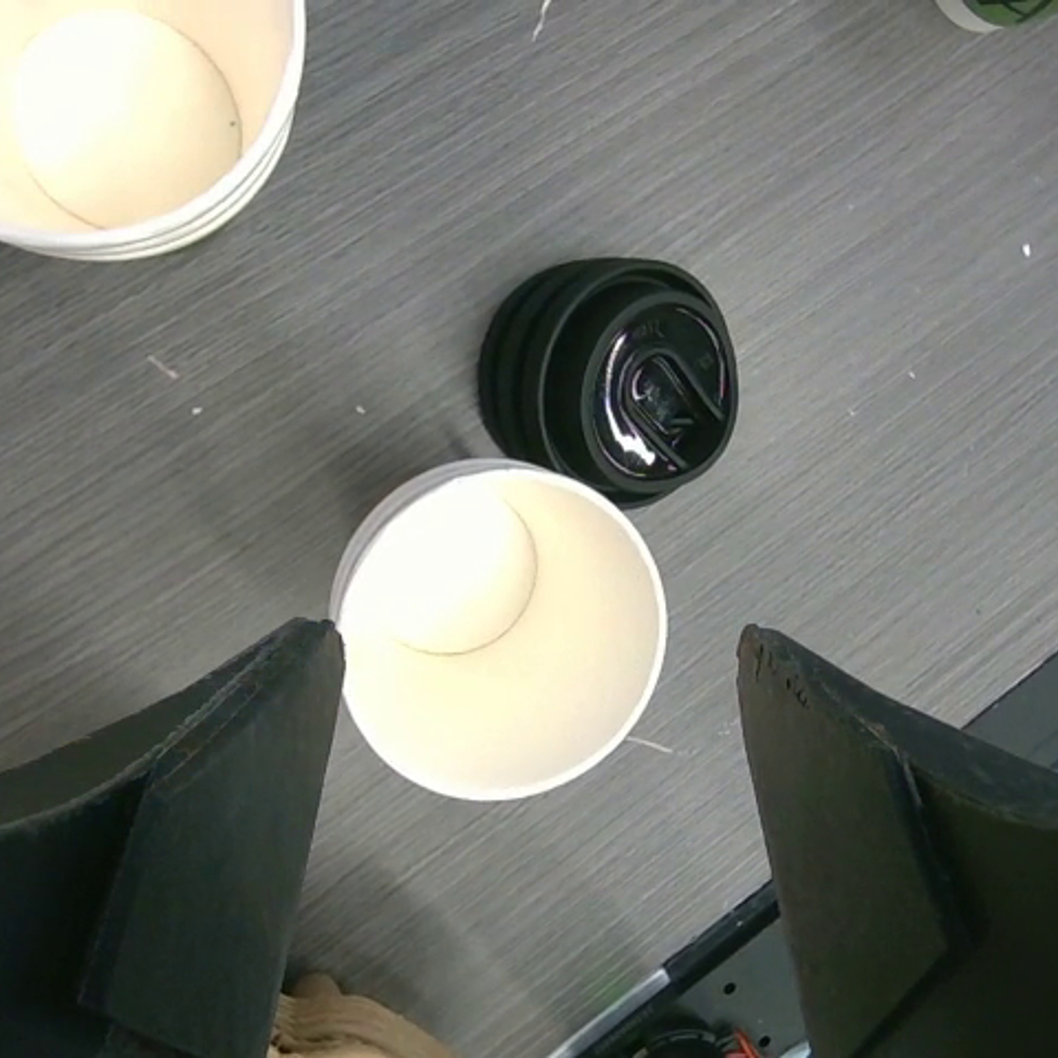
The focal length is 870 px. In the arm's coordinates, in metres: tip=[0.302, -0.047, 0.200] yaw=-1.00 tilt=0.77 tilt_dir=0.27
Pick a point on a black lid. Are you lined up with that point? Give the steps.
Black lid: at (609, 386)
Going straight down, the gripper lands at: (416, 524)
Gap right in the picture: about 0.061 m
Gap up in the picture: about 0.045 m
Picture right, in the arm's axes = (cos(yaw), sin(yaw)) = (cos(-1.00), sin(-1.00)) = (0.540, -0.841)
Picture up, in the arm's axes = (-sin(yaw), cos(yaw)) = (0.841, 0.540)
Move = gap right * picture right + gap up * picture up = 0.061 * (0.540, -0.841) + 0.045 * (0.841, 0.540) = (0.071, -0.027) m
Goal = tip + move = (0.302, -0.047) + (0.071, -0.027) = (0.373, -0.074) m
Distance to move = sqrt(0.071^2 + (-0.027)^2) = 0.076 m
Lined up (within 0.02 m)? 0.076 >= 0.02, so no
